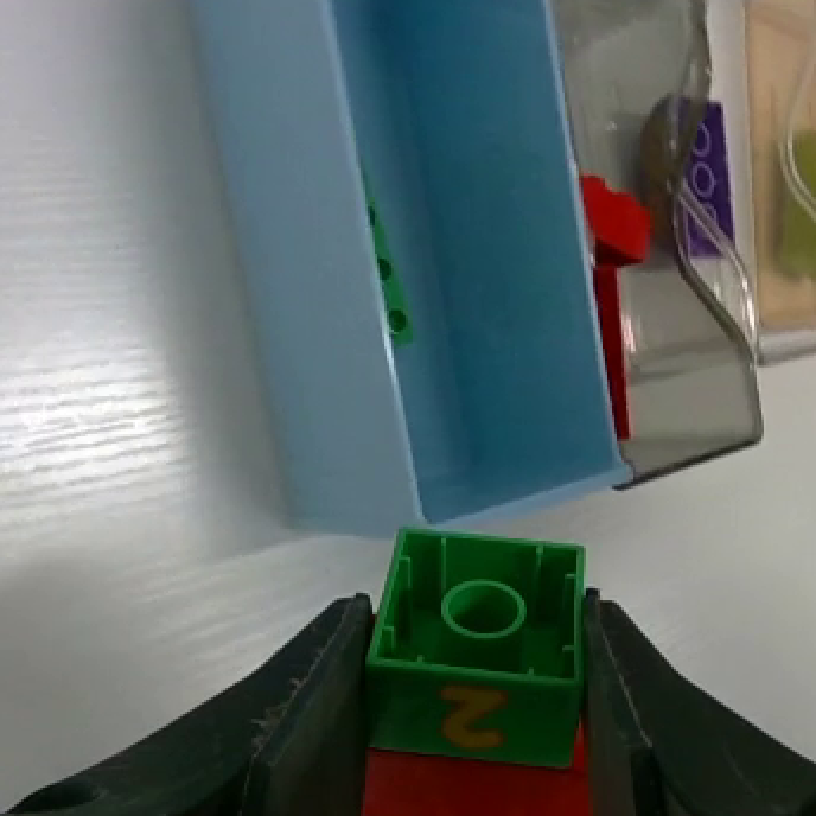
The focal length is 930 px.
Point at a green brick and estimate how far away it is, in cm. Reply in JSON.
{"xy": [473, 665], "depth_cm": 14.2}
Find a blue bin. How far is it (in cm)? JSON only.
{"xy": [390, 51], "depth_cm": 29.9}
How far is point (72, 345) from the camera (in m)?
0.24
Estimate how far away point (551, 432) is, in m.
0.29
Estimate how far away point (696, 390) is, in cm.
34.9
